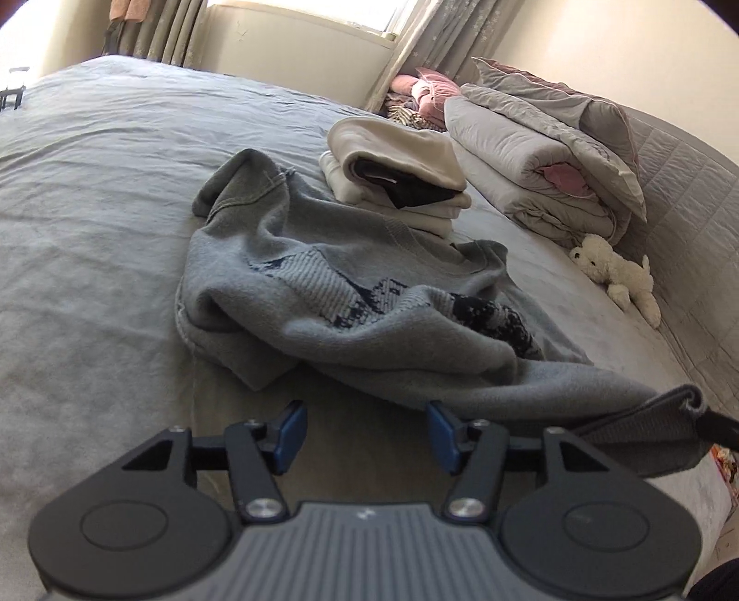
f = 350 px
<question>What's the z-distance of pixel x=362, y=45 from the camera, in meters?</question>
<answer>roughly 1.774 meters</answer>
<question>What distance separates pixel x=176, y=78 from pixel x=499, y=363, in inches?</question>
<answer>roughly 49.0 inches</answer>
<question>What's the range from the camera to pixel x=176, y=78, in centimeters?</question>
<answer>roughly 79.1 centimeters</answer>
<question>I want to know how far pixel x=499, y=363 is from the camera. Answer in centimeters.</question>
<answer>roughly 17.2 centimeters</answer>
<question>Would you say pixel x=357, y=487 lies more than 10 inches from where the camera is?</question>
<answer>nope</answer>
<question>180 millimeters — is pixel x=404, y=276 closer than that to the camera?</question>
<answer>nope</answer>
